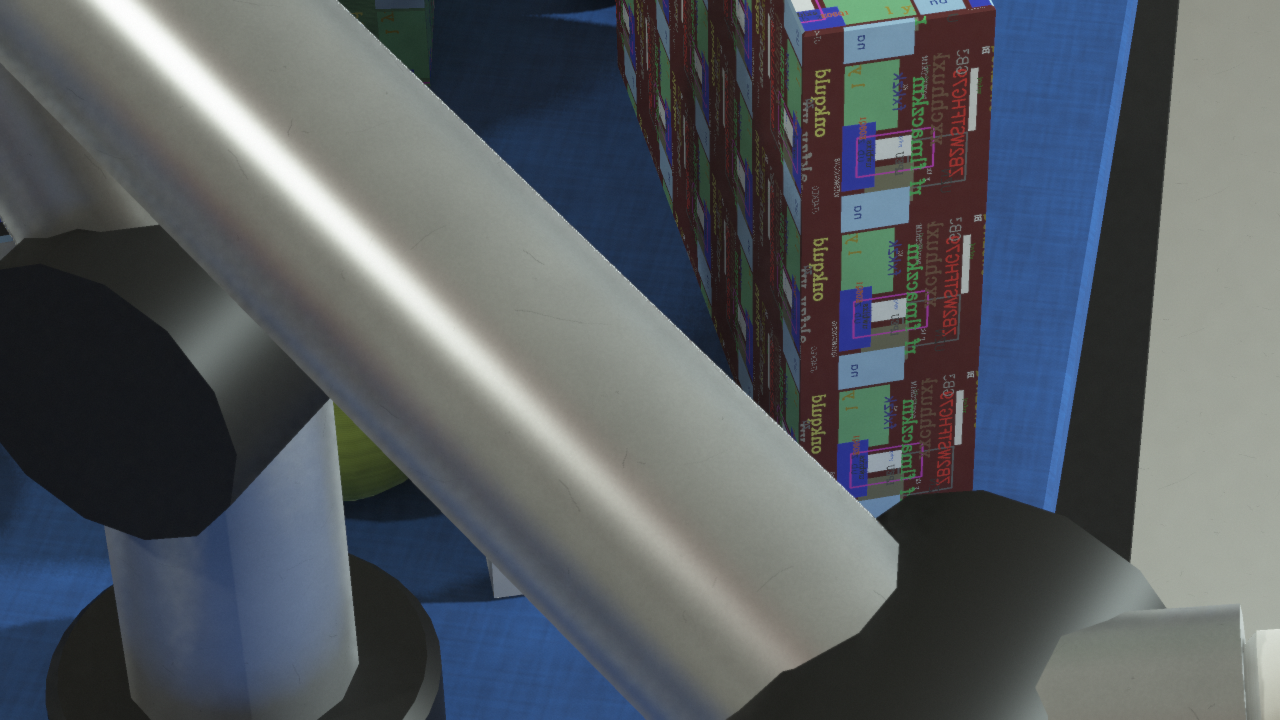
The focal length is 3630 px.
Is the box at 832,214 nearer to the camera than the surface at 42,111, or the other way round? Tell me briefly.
The surface at 42,111 is the nearer one.
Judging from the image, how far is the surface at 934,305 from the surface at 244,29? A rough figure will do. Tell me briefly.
Best guess: 13 inches.
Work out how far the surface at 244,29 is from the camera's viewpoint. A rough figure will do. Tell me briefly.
The surface at 244,29 sits about 33 inches away.
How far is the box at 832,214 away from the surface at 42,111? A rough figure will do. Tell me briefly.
10 inches
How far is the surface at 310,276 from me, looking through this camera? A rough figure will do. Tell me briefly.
Roughly 32 inches.
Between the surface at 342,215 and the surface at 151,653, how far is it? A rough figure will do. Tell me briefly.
That's roughly 10 inches.
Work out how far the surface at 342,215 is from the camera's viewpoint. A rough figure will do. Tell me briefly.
I'd say 32 inches.
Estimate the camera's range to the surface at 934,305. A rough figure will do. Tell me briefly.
Estimated at 43 inches.
